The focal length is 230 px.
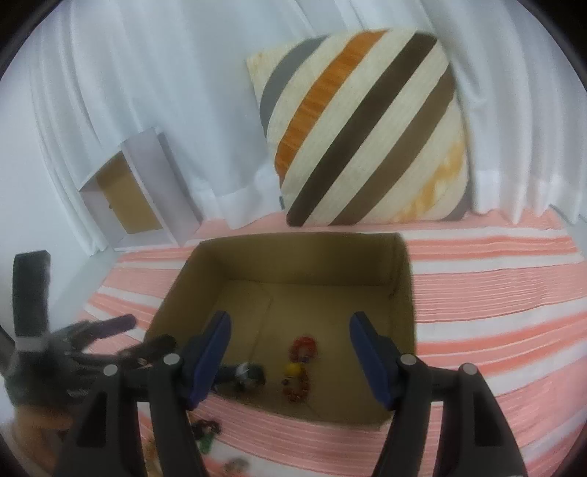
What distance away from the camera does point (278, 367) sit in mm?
248

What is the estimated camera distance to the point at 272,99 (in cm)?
33.9

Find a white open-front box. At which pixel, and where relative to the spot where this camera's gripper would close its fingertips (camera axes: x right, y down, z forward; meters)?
(135, 198), offset (-0.520, -0.223, 0.489)

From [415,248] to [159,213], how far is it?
55.7cm

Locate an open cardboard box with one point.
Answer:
[403,293]

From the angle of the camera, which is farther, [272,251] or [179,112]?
[179,112]

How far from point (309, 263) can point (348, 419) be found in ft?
0.665

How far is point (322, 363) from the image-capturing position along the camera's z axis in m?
0.236

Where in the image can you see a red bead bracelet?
[299,367]

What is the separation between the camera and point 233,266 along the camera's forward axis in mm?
355

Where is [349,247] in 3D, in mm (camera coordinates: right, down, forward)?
(73, -7, 266)

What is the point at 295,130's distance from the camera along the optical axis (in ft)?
1.143

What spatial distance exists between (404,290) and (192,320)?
28.8 cm

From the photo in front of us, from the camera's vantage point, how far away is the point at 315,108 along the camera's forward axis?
1.037ft

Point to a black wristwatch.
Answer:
(245, 374)

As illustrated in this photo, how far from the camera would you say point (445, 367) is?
0.185 metres

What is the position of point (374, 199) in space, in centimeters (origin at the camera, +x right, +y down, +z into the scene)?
(14.9, -9.5, 36.7)

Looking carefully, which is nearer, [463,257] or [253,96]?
[463,257]

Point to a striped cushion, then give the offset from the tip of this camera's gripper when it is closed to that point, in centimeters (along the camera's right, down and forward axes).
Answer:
(363,128), offset (11.8, -23.6, 17.8)

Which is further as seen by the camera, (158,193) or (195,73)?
(158,193)

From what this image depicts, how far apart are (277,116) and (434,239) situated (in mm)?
357

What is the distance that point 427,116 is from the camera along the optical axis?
26.8 centimetres
